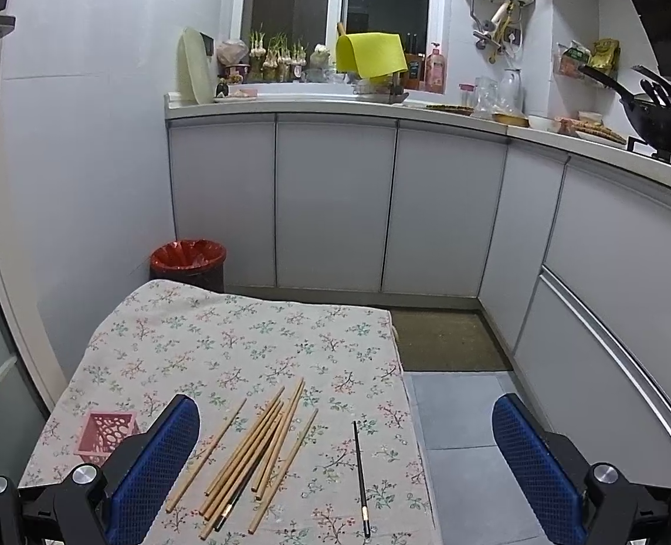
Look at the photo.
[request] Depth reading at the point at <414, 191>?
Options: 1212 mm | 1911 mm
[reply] 1212 mm
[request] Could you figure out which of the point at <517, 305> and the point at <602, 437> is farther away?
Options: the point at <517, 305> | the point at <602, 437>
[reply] the point at <517, 305>
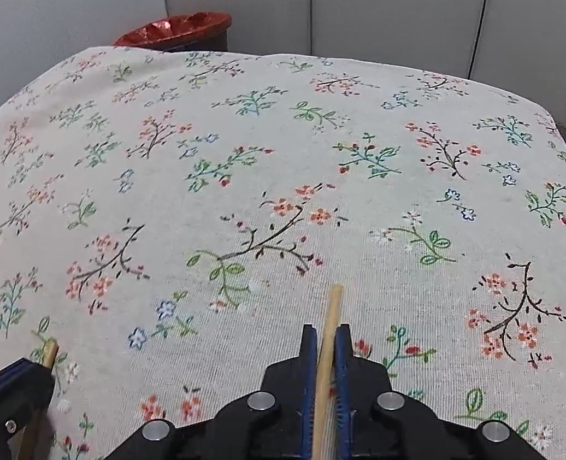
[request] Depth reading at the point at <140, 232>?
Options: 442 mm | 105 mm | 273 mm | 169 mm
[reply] 169 mm
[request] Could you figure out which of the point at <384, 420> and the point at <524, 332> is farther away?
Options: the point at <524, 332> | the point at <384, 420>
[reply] the point at <524, 332>
